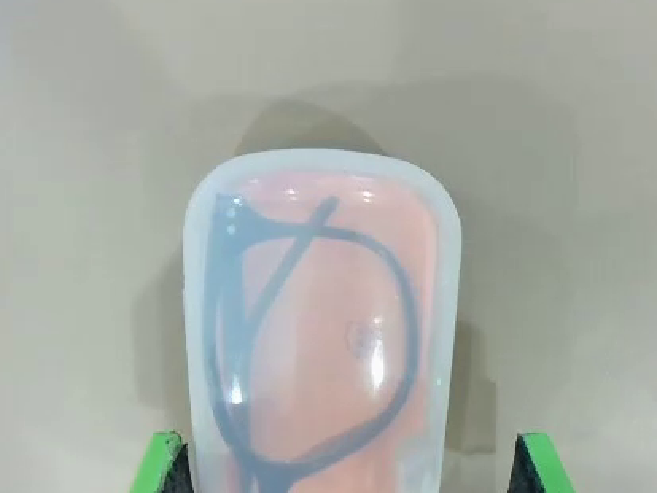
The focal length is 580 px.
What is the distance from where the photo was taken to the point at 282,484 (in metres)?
0.14

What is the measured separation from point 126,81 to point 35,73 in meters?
0.03

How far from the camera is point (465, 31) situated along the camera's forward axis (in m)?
0.14

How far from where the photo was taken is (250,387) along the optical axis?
0.447 ft

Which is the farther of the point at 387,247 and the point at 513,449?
the point at 513,449

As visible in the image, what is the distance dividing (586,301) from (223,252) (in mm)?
97

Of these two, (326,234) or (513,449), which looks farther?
(513,449)

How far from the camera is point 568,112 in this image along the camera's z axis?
140 mm

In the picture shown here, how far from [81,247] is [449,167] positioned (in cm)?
10.0

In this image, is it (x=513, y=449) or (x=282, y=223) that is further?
(x=513, y=449)

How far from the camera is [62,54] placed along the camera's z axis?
0.14 meters

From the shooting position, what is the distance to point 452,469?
155 millimetres

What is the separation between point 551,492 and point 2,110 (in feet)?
0.56

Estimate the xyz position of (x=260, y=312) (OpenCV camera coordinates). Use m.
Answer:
(-0.016, 0.015, 0.135)

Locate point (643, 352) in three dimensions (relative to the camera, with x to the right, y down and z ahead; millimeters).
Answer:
(91, 30, 148)

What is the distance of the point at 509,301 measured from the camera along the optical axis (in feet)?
0.48

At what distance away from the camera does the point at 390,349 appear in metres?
0.14
